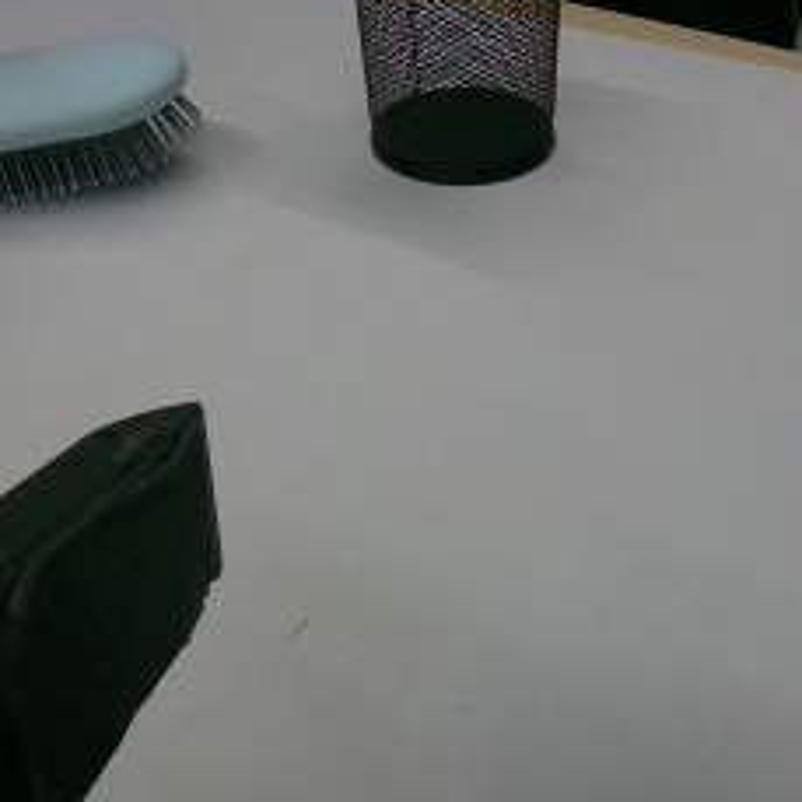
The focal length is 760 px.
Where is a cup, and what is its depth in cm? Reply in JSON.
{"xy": [460, 19], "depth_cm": 27.3}
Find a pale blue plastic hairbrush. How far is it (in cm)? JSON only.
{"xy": [40, 124], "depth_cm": 27.8}
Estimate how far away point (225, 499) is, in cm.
20.3
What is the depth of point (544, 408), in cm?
22.9
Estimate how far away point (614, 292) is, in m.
0.269
